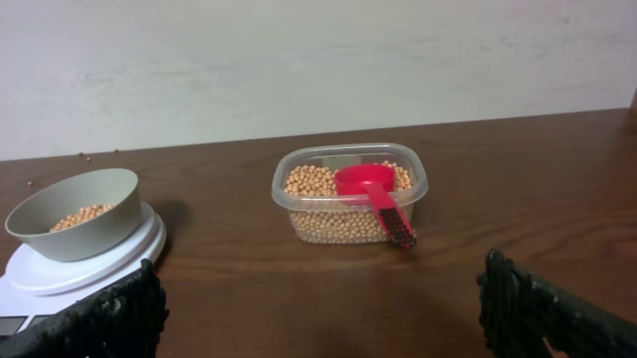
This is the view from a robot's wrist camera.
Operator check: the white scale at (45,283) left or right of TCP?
left
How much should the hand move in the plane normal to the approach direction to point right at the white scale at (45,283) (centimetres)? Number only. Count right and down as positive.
-25.3, 14.4
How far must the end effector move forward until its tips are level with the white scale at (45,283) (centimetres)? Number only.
15.6
